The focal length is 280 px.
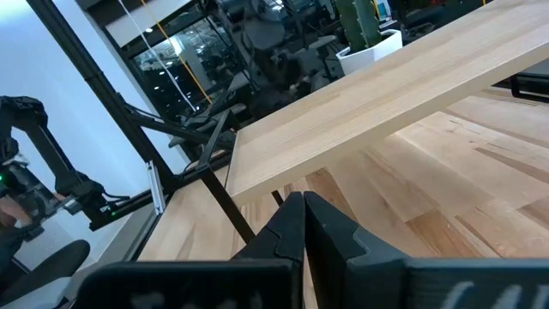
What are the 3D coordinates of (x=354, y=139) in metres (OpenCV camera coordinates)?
(0.057, -0.012, 0.214)

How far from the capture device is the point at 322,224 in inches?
2.99

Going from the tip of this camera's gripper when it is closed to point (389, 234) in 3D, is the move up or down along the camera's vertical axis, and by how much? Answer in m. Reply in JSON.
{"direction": "down", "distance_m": 0.071}

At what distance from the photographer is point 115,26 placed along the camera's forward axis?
3391mm

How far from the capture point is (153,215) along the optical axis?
0.71 meters

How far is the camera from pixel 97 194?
2.670 ft

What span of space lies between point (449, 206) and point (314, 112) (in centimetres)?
18.3

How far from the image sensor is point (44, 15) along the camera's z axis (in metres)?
0.60

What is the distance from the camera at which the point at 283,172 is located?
217mm

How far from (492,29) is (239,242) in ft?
1.33

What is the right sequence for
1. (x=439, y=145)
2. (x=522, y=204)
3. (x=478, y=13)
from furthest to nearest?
1. (x=439, y=145)
2. (x=478, y=13)
3. (x=522, y=204)

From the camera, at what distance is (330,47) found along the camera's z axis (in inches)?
43.56

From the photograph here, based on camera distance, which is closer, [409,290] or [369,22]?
[409,290]

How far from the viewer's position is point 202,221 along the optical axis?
55.5 cm

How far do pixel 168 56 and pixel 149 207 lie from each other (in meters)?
3.24

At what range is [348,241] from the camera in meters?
0.07

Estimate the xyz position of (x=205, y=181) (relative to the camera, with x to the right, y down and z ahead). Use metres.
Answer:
(-0.058, 0.020, 0.214)

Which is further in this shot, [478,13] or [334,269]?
[478,13]

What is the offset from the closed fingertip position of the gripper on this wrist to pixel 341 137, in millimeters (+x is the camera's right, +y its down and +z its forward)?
(38, -33, 114)

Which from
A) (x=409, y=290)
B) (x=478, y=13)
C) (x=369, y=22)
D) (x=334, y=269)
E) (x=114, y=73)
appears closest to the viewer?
(x=409, y=290)

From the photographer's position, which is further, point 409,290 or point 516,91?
point 516,91

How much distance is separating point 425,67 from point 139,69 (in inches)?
155.53

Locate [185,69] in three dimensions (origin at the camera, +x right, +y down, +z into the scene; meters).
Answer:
(-1.237, -1.123, 3.591)

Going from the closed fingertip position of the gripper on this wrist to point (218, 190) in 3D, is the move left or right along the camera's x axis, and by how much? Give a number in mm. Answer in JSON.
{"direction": "left", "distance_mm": 60}

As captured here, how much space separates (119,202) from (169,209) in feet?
0.99

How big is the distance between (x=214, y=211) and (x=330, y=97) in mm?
354

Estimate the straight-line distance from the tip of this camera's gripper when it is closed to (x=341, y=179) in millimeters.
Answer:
357
